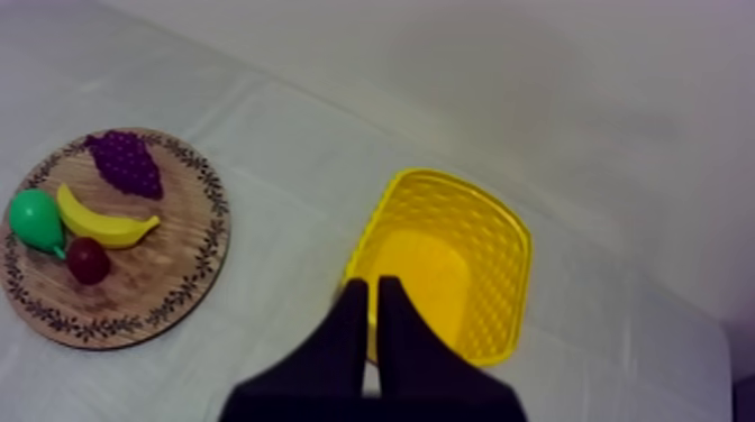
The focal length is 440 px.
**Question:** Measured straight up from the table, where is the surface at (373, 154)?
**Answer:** around 0.0 cm

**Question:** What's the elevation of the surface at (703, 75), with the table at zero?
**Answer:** around 32.4 cm

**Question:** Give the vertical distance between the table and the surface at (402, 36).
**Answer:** around 14.5 cm

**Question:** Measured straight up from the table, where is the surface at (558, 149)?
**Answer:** around 11.0 cm

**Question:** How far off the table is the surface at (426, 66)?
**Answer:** around 12.1 cm

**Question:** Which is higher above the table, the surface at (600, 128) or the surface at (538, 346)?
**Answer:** the surface at (600, 128)

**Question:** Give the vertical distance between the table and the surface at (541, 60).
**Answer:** around 20.9 cm

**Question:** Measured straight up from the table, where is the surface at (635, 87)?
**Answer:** around 25.2 cm

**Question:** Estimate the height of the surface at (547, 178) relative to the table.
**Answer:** around 5.8 cm

